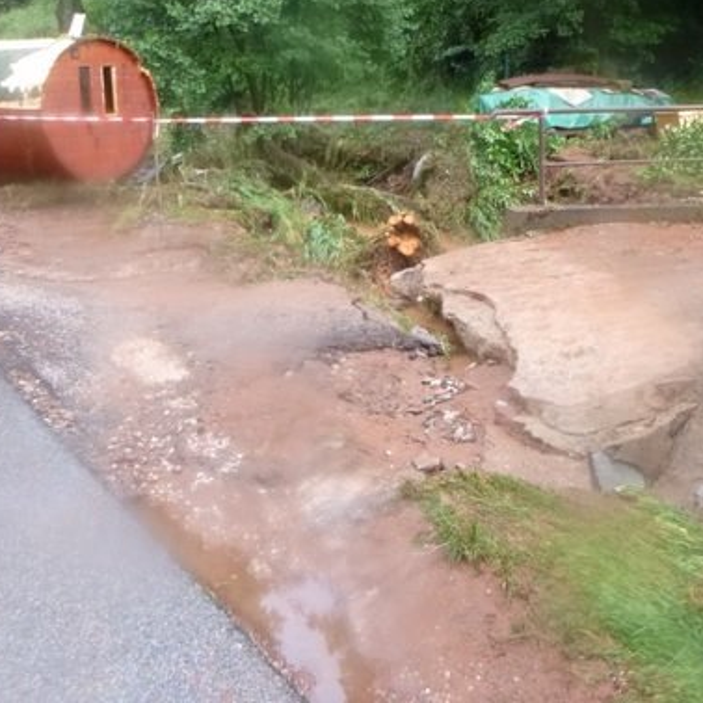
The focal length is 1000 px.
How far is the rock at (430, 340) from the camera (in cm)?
640.2
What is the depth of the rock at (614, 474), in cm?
469.1
